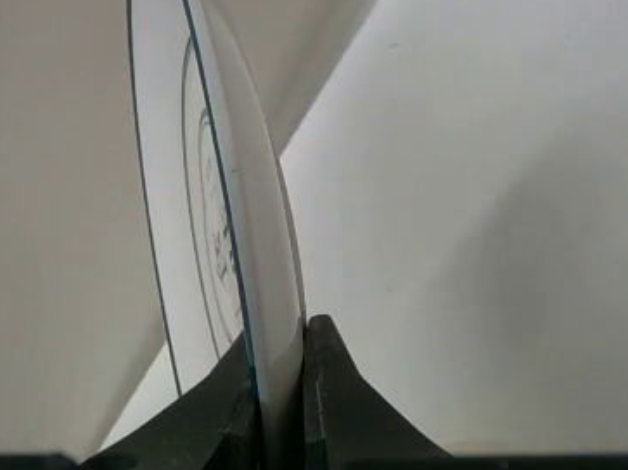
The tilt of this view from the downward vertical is 50°.
